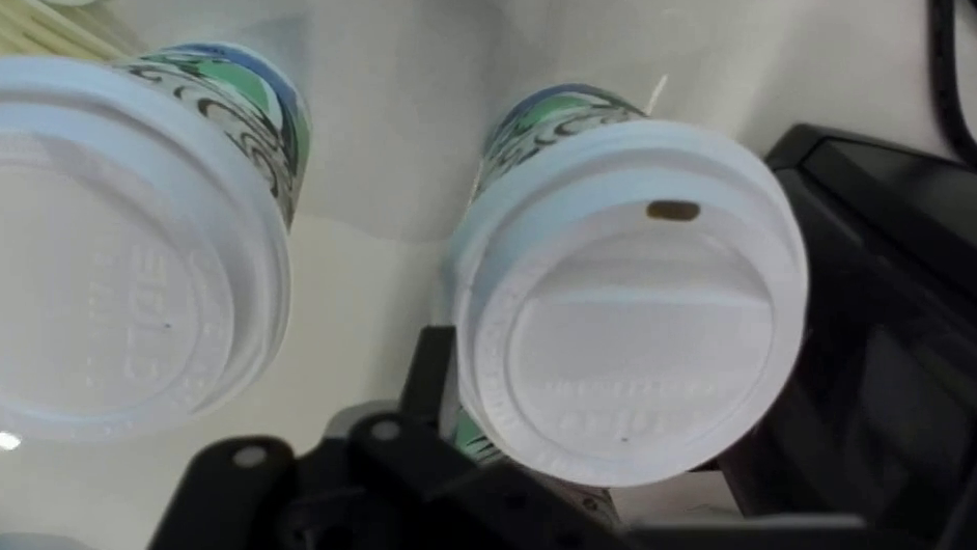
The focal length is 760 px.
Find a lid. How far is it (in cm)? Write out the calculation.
Location: (74, 285)
Opposite edges: (71, 62), (71, 438)
Size in the image = 438 - 62 = 376 px
True size ≈ 8.4 cm
Depth = focal length × true size / size in the image = 760 × 8.4 / 376 = 17.0 cm
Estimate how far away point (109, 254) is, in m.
0.16
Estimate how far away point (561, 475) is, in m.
0.19
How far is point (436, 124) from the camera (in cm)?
27.6
